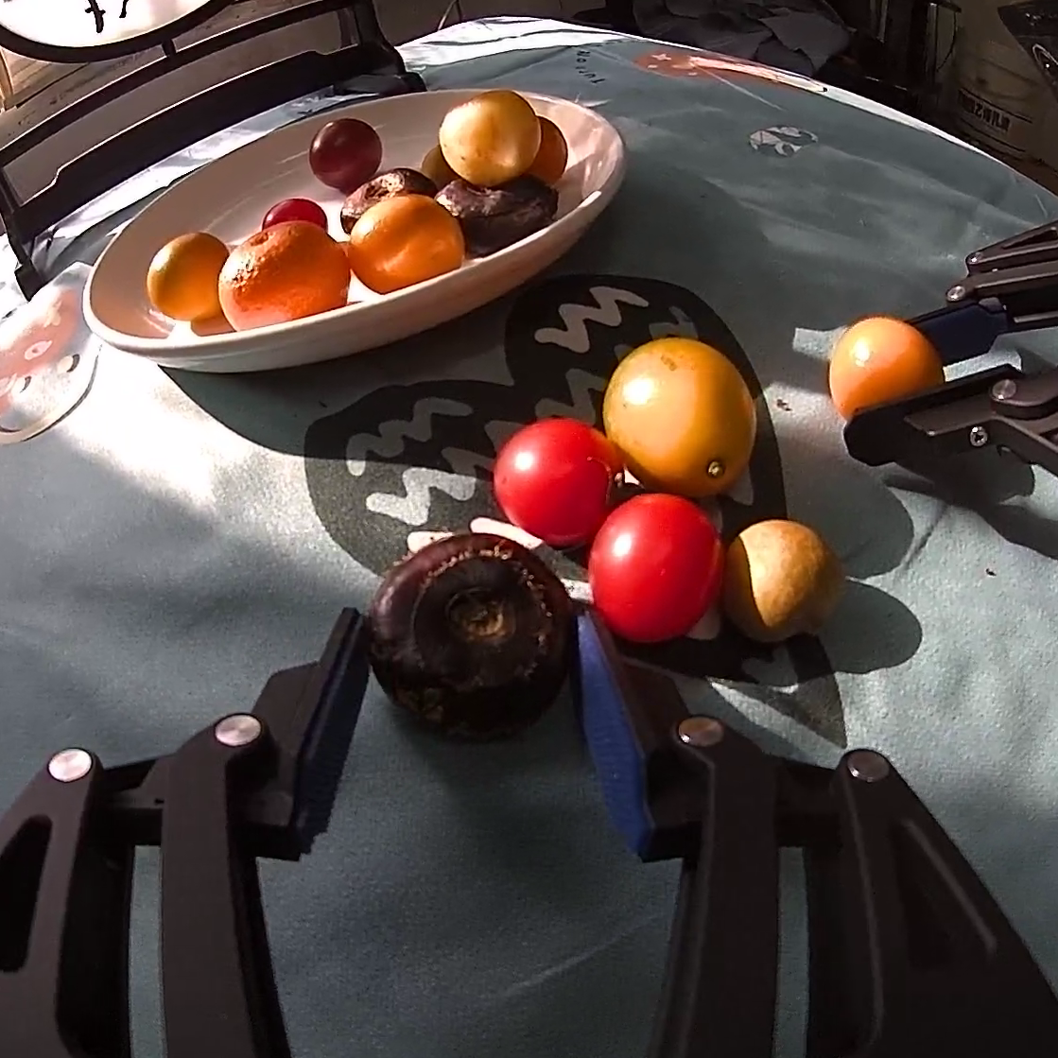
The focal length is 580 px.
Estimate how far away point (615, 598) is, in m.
0.109
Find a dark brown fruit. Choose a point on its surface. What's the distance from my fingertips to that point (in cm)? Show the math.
Where the fingertips would meet: at (466, 624), depth: about 13.1 cm
Dark brown fruit: at (468, 650), depth: about 11.0 cm
Forward = object depth - fingertip depth = 11.0 - 13.1 = -2.1 cm
Right of the fingertips: about 0.0 cm
Down from the fingertips: about 0.0 cm
Straight-line distance = sqrt(forward^2 + right^2 + down^2) = sqrt((-2.1)^2 + 0.0^2 + 0.0^2) = 2.1 cm
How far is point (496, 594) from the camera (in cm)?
11.4
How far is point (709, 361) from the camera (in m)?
0.126
